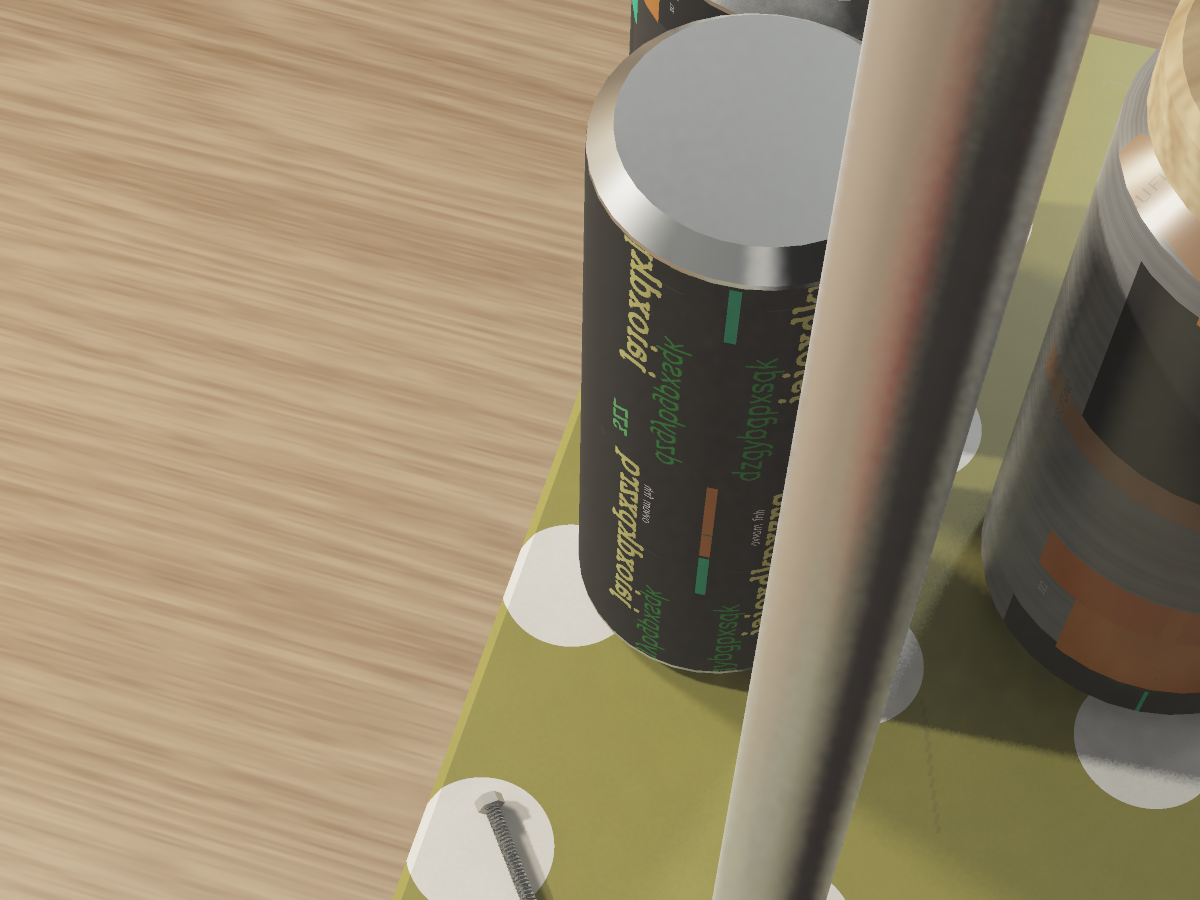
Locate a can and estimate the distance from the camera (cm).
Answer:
[701,320], 31.6 cm

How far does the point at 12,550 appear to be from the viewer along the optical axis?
115.7cm

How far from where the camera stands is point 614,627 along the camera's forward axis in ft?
1.361

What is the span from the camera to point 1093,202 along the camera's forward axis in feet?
1.112

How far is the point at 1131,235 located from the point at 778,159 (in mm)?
55

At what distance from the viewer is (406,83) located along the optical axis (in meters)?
1.338

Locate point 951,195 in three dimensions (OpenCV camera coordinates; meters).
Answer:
(0.029, -0.021, 0.175)

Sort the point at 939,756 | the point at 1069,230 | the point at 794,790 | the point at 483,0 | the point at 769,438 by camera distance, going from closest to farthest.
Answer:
1. the point at 794,790
2. the point at 769,438
3. the point at 939,756
4. the point at 1069,230
5. the point at 483,0

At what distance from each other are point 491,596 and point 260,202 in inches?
11.99

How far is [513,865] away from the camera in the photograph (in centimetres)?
39.2

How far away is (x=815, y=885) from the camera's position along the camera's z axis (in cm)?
31.3

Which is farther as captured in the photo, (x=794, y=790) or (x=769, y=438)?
(x=769, y=438)

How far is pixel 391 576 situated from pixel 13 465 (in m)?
0.224

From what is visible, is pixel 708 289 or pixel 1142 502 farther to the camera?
pixel 1142 502

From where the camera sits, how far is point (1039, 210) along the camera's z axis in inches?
18.89

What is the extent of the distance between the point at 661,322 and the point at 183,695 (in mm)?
837

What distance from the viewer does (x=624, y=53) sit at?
135.5cm

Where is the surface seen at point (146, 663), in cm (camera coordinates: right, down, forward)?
(-23.9, 11.2, 112.3)
